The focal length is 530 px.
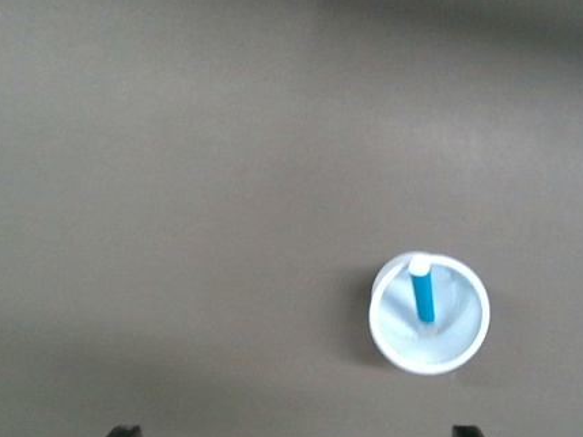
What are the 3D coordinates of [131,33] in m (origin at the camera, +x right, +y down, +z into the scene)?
(-0.148, -0.171, 0.509)

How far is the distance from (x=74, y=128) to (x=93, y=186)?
5.7 centimetres

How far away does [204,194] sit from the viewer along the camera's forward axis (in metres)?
0.501

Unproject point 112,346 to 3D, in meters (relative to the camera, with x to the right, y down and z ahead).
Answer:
(-0.173, 0.125, 0.511)

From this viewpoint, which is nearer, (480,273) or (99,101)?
(480,273)

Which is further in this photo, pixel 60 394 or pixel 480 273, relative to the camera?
pixel 60 394

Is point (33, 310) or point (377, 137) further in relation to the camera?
point (33, 310)

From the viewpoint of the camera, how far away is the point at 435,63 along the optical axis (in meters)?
0.480

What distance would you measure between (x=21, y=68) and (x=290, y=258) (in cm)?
31.1

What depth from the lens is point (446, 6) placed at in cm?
47.9

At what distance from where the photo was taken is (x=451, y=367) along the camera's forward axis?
38.2cm

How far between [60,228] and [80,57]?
6.38 inches

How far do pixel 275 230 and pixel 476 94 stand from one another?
0.221 metres

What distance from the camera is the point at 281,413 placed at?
0.494 m

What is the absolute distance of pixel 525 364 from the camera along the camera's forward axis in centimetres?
47.1

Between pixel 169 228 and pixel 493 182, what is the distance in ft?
1.000

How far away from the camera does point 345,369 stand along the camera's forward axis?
0.488m

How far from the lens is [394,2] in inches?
19.06

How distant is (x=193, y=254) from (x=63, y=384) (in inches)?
7.29

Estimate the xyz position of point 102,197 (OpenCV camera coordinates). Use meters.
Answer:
(-0.179, -0.019, 0.511)

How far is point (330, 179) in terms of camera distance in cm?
49.0
